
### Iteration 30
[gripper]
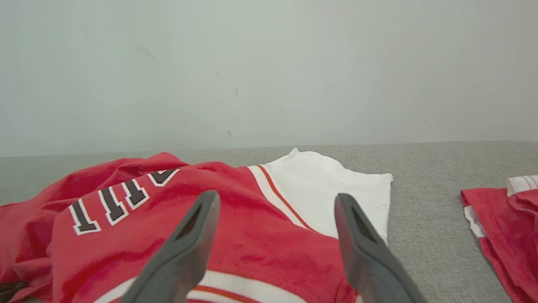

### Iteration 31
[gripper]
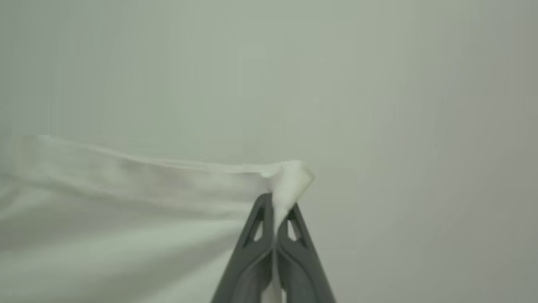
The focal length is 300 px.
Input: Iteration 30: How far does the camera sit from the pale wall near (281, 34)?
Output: Around 551mm
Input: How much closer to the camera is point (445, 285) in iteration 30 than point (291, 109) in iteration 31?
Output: 376mm
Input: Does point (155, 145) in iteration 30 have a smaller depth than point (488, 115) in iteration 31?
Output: No
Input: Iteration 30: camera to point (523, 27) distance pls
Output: Around 505mm
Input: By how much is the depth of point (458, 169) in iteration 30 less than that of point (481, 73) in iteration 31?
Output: 244mm
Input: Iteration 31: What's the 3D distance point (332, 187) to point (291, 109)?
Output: Around 164mm
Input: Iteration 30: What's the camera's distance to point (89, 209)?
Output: Around 187mm
